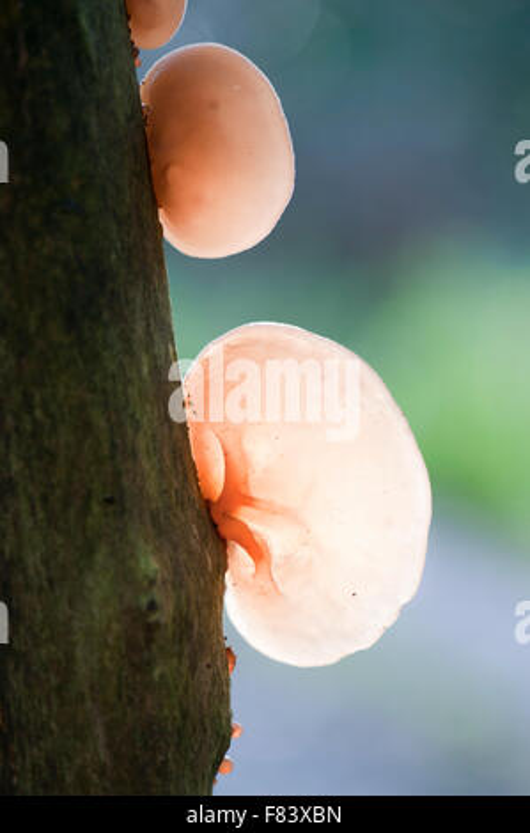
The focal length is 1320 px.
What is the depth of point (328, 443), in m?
0.242
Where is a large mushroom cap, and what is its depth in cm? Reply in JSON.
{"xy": [309, 491], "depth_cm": 24.5}
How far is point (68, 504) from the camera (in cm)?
19.2
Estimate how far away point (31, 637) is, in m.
0.189
